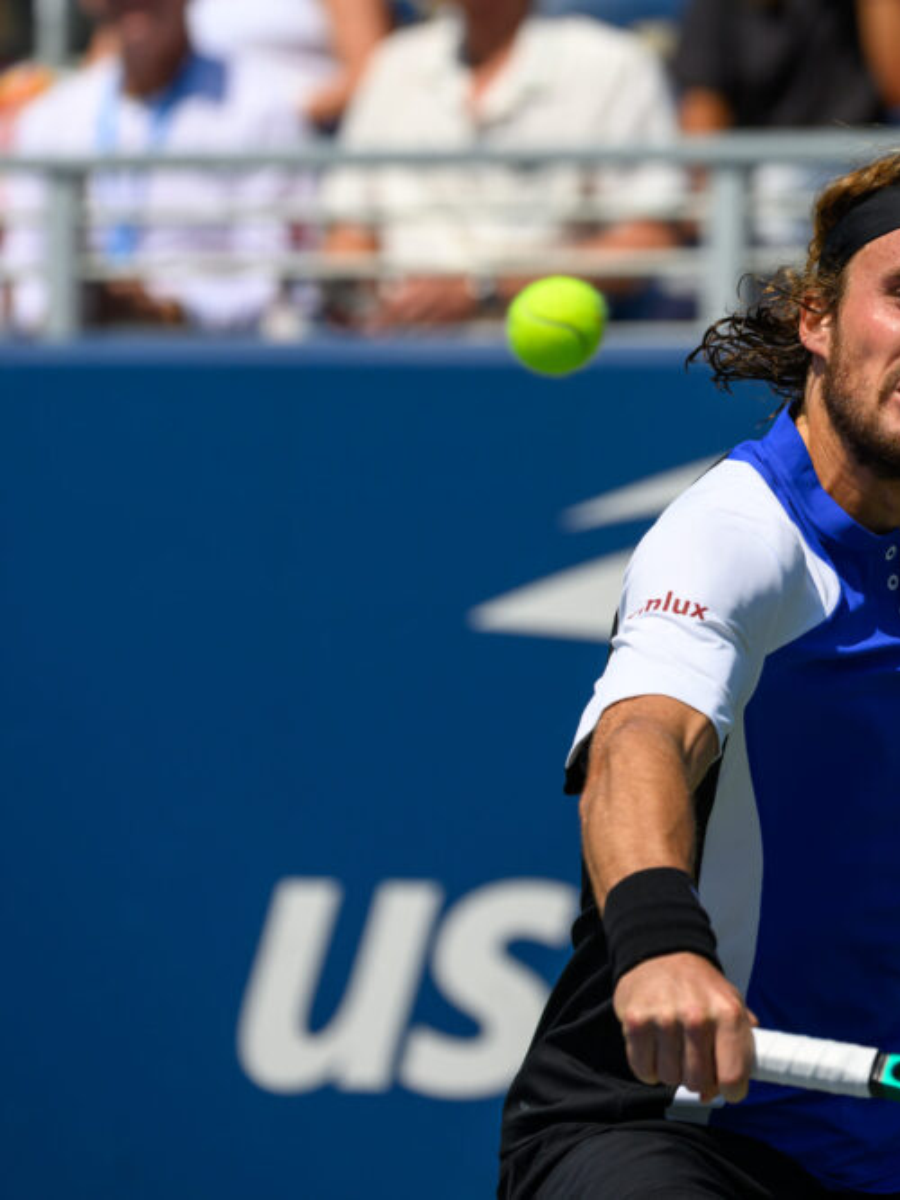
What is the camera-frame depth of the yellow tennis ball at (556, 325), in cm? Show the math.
Opposite edges: (505, 325), (606, 325)
Actual size parallel to the image plane ≈ 21.2 cm
Apparent size = 606 − 505 = 101 px
Focal length ≈ 4300 px
Depth = focal length × actual size / apparent size = 4300 × 21.2 / 101 = 902.6 cm
